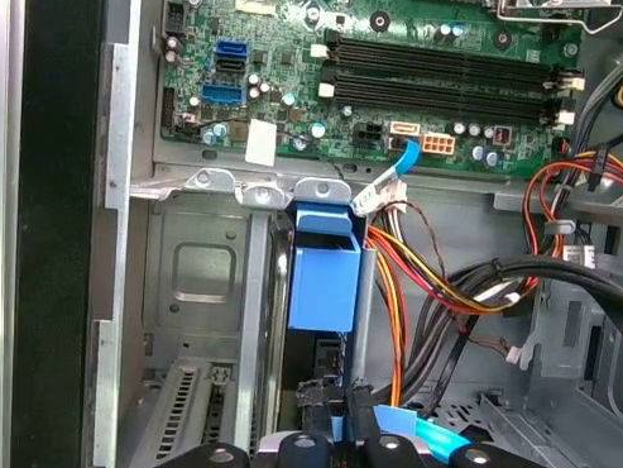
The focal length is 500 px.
closest to cam between the disk at (322, 270) and the green motherboard at (410, 62)? -> It's the disk.
For point (379, 342) and point (49, 110), which is farther from the camera? -> Point (379, 342), it's more distant.
Please tell me whether point (133, 224) or point (370, 447) is farther from the camera. -> Farther: point (133, 224)
I need the actual distance from the green motherboard at (410, 62) to the disk at (322, 270), not the on-screen one. -> About 7.2 inches.
Work out how far point (180, 49) is from the camera's viewpoint. -> It's roughly 11.0 inches from the lens.
Find the depth of point (234, 221). -> About 12.2 inches.
How far is point (234, 221) to point (370, 447)? -> Estimated: 8.4 inches.
